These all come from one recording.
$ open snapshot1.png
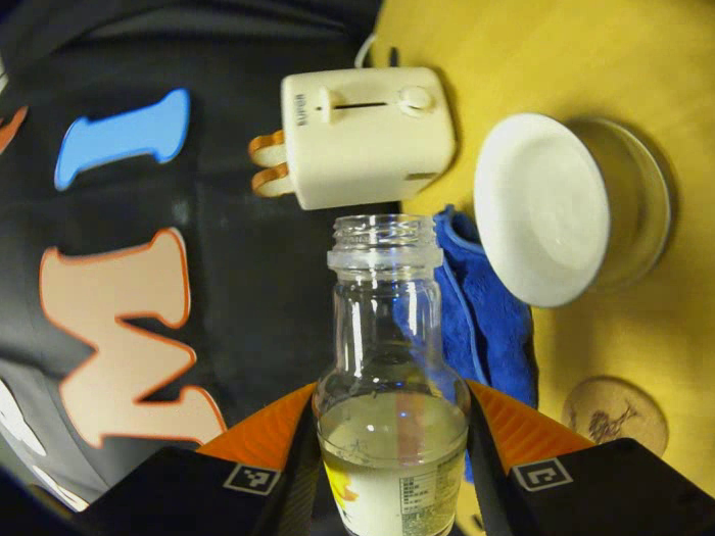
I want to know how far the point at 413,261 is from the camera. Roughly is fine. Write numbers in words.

Ninety-four millimetres.

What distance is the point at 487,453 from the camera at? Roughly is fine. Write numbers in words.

Seventy-five millimetres.

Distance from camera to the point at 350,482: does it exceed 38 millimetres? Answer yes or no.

Yes.

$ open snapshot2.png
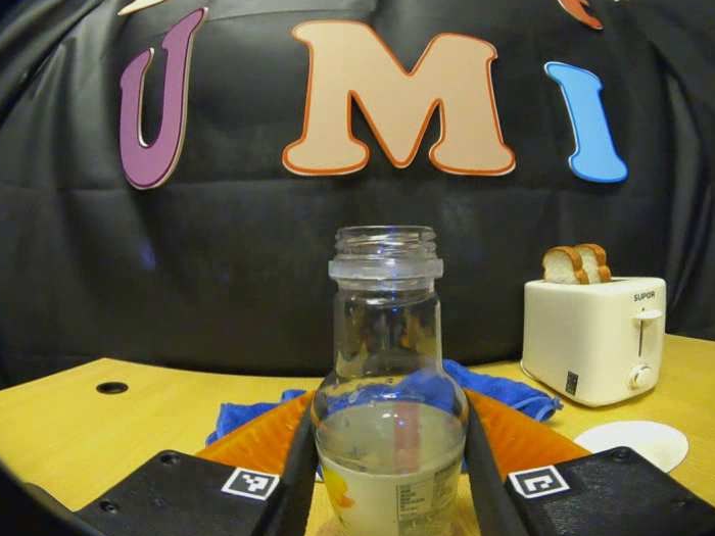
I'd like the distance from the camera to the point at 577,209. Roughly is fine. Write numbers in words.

Four hundred sixty-one millimetres.

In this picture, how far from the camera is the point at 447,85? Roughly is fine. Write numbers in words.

Four hundred twenty-three millimetres.

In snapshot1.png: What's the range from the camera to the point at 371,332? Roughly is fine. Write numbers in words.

Ninety-seven millimetres.

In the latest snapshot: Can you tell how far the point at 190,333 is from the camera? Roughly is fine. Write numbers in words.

Four hundred sixty-eight millimetres.

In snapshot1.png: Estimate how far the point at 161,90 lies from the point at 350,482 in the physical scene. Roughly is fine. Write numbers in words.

Six hundred twenty-six millimetres.

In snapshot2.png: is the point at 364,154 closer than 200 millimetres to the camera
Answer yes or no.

No.

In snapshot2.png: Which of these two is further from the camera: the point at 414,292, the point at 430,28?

The point at 430,28.

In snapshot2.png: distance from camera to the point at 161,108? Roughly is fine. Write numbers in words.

Four hundred fourteen millimetres.

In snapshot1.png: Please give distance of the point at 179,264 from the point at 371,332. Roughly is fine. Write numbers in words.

Four hundred nineteen millimetres.

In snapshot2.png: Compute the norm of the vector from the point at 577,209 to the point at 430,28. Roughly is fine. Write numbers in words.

Four hundred fifty-seven millimetres.

